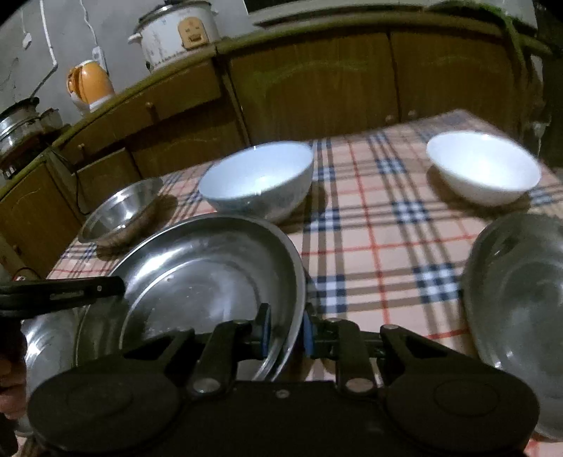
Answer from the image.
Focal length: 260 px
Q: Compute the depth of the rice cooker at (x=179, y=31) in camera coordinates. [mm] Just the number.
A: 518
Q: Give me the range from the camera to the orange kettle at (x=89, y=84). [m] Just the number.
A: 0.590
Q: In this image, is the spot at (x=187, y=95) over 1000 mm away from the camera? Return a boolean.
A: false
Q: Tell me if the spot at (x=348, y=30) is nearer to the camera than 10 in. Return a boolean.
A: false
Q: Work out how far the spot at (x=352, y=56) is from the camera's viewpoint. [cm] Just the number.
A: 42.6
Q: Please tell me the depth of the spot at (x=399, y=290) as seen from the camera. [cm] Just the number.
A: 18.7
